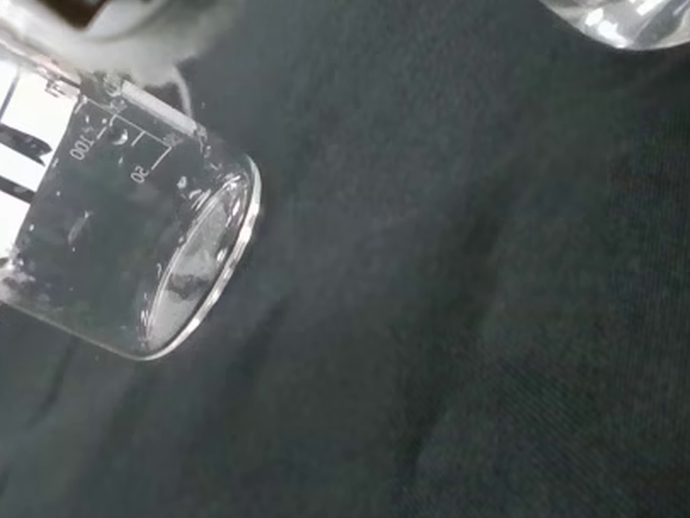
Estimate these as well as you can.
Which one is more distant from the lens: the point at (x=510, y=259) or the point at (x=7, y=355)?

the point at (x=7, y=355)

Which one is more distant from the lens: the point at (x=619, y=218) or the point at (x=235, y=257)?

the point at (x=235, y=257)

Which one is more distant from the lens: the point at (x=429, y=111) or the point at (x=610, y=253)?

the point at (x=429, y=111)

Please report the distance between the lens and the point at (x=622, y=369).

11.8 cm

